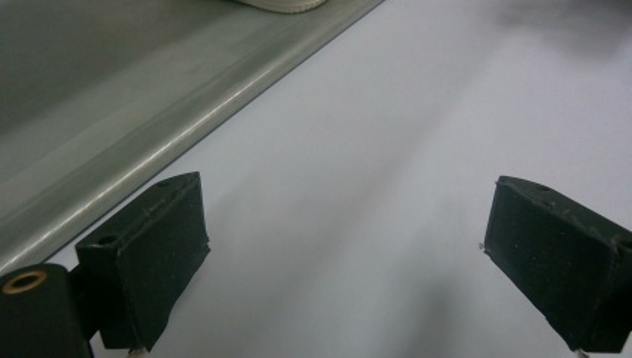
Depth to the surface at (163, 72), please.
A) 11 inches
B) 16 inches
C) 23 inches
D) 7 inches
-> D
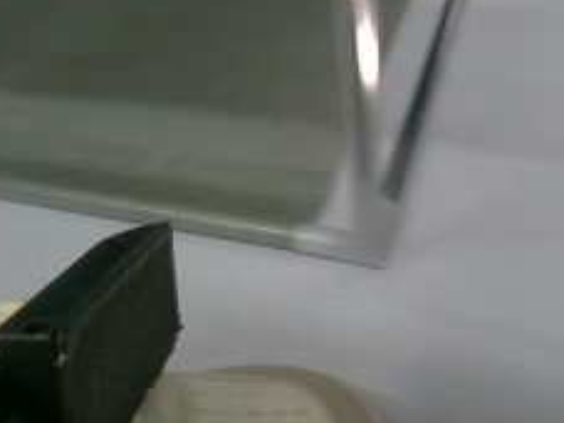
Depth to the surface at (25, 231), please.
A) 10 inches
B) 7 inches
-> A
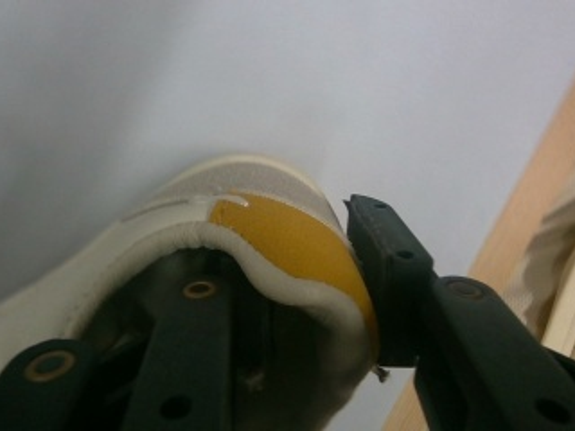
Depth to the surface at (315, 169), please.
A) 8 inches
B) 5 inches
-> B
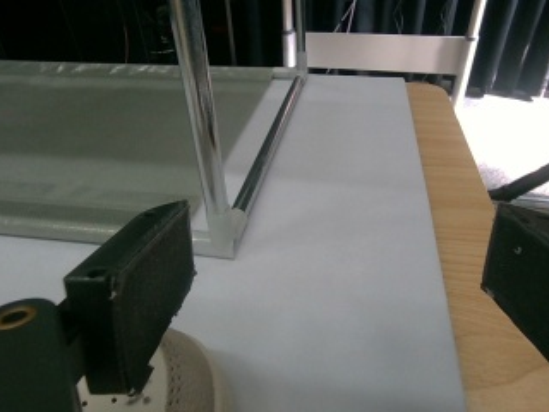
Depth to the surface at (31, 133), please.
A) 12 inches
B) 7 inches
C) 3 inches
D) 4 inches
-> A
